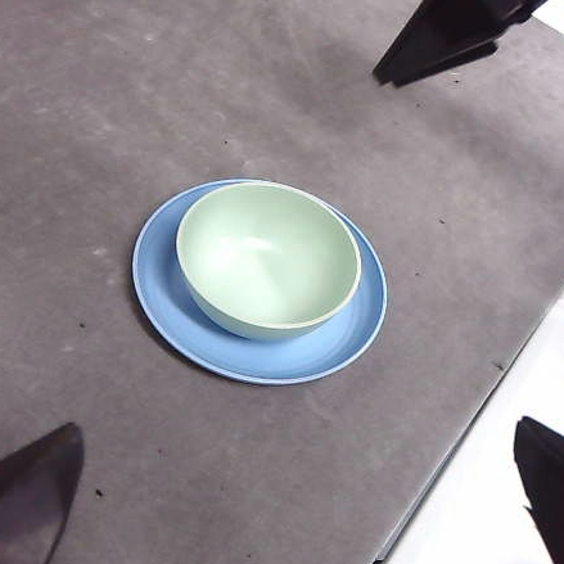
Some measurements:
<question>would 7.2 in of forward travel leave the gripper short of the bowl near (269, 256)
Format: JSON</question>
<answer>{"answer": true}</answer>
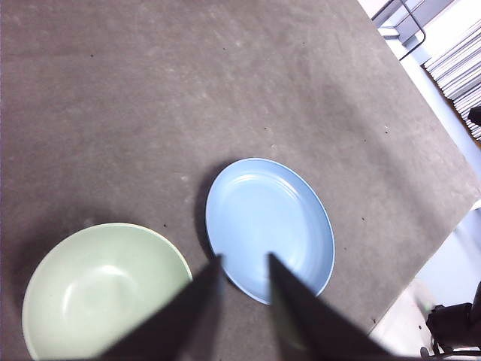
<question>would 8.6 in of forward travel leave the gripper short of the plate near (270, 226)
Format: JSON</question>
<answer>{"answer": true}</answer>
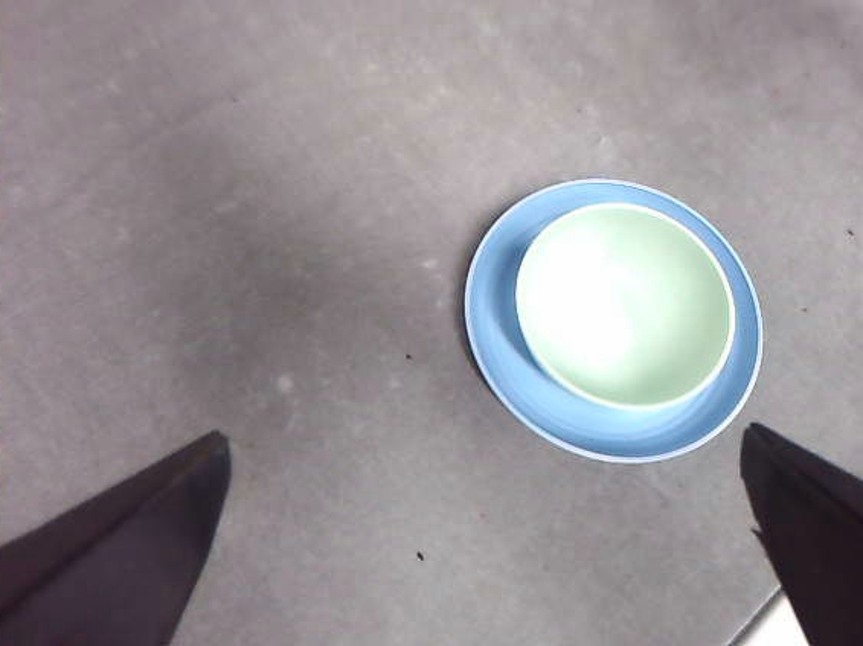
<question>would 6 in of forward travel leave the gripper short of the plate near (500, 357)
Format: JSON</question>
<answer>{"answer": true}</answer>
